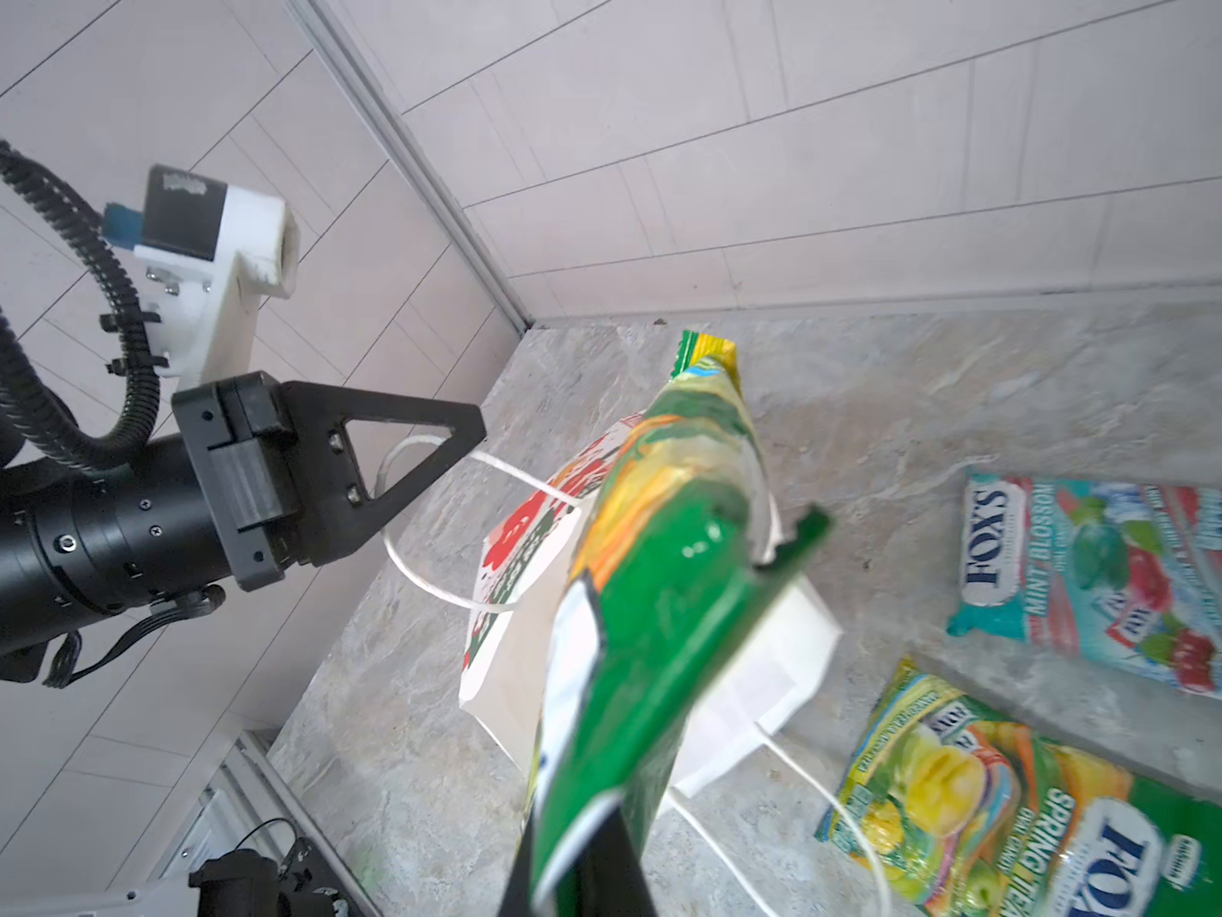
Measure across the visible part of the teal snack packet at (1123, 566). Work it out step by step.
Real size ≈ 12.3 cm
Edge pixels: (1110, 665), (1134, 484)
Size in pixels = √((1134 - 1110)² + (665 - 484)²) = 183 px
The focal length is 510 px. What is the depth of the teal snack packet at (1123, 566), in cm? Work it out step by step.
Depth = focal length · real size / size in pixels = 510 · 12.3 / 183 = 34.3 cm
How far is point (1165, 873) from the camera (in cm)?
26.7
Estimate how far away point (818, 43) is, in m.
0.42
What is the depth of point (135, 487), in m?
0.18
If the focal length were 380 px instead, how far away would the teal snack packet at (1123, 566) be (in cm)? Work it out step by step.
Depth = focal length · real size / size in pixels = 380 · 12.3 / 183 = 25.5 cm
